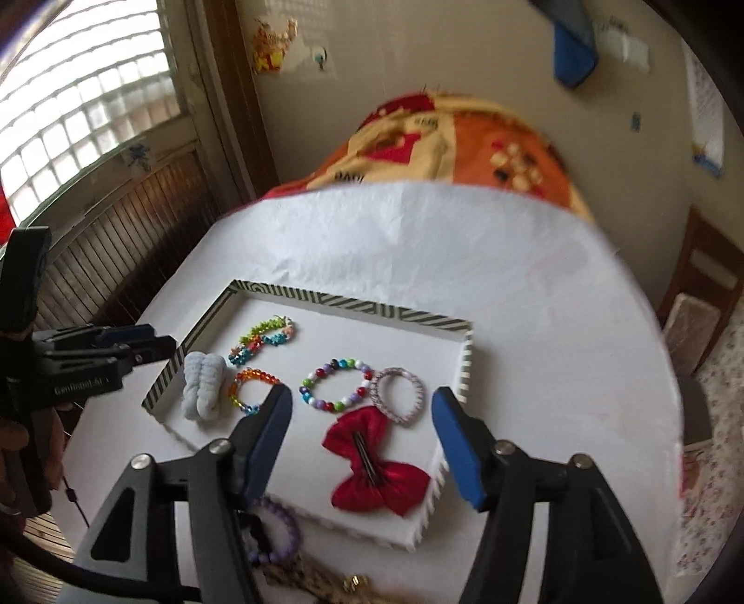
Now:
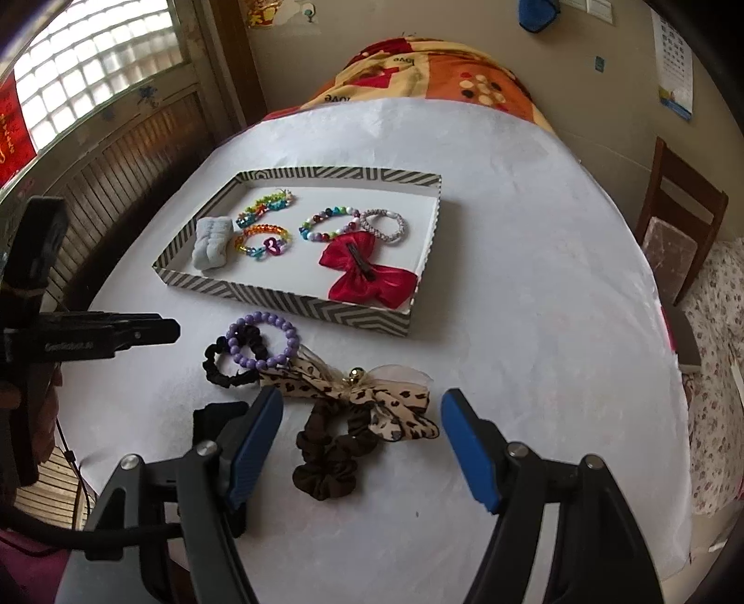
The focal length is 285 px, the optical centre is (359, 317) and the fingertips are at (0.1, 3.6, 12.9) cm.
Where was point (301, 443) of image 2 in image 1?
out of view
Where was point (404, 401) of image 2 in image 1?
out of view
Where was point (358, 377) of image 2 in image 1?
[359, 585]
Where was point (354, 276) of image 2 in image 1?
[360, 478]
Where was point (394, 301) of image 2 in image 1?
[402, 512]
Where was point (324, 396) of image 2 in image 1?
[326, 601]
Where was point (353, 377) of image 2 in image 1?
[354, 585]
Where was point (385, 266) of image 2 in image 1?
[396, 462]
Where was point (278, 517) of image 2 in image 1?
out of view
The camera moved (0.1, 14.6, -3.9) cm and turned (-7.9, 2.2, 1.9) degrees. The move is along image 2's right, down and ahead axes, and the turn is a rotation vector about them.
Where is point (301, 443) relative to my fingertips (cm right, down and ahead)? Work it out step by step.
In image 1: out of view, so can't triangulate
Estimated depth ~ 18.0 cm
Right of the camera ~ -4.0 cm
Down from the camera ~ 8.6 cm
Offset = (right, down, depth) - fingertips = (-4.0, 8.6, 18.0) - (0.1, 3.6, 12.9) = (-4.1, 5.0, 5.1) cm
Would the fingertips close on that exact spot? no
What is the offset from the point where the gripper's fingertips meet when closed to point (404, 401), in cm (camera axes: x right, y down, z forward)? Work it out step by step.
In image 1: out of view, so can't triangulate
Estimated depth ~ 18.1 cm
Right of the camera ~ 3.0 cm
Down from the camera ~ 5.5 cm
Offset = (right, down, depth) - fingertips = (3.0, 5.5, 18.1) - (0.1, 3.6, 12.9) = (2.9, 1.9, 5.2) cm
Would the fingertips close on that exact spot? no
